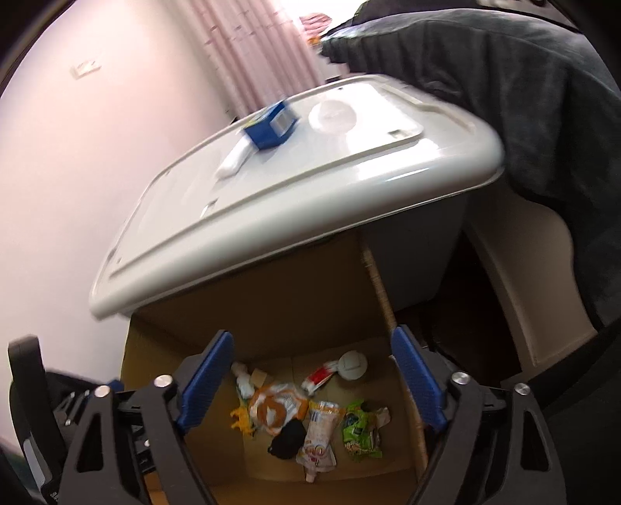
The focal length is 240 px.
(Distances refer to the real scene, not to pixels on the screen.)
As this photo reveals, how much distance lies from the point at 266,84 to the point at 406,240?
200.2 centimetres

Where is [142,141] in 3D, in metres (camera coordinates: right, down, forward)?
(-0.772, -0.578, 0.756)

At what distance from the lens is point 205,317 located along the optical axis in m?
0.309

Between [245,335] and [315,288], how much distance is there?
171 mm

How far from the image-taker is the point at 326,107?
336mm

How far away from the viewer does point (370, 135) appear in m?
0.225

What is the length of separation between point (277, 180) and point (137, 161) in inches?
37.30

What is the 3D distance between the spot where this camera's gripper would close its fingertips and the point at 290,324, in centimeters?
22.9

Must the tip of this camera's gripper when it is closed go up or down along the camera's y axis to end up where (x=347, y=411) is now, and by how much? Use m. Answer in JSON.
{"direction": "down", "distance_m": 0.212}

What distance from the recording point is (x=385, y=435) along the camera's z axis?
33.5cm

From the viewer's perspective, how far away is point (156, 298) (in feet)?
0.770

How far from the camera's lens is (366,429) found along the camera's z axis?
323 millimetres

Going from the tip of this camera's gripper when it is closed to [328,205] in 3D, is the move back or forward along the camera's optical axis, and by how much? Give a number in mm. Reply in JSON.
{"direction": "forward", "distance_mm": 51}

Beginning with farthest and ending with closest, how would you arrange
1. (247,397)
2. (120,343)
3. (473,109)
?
(120,343) > (247,397) > (473,109)

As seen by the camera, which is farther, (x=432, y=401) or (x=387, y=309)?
(x=387, y=309)

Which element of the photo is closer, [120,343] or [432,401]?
[432,401]

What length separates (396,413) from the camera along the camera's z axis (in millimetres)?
352

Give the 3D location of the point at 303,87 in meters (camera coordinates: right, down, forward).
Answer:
(-0.080, -1.522, 1.563)

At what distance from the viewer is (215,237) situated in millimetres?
210

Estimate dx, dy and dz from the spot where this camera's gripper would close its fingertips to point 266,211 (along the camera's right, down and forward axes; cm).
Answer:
(-4.2, -8.7, 7.2)

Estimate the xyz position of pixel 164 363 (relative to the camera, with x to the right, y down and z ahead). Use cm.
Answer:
(-25.1, 15.8, 32.2)

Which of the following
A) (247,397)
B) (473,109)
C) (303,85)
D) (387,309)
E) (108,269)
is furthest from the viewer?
(303,85)

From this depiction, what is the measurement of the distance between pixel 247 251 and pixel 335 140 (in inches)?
6.34

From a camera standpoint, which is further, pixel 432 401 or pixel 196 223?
pixel 196 223

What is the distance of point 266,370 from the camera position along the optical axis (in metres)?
0.479

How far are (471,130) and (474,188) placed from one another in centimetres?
7.6

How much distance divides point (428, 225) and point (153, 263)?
320mm
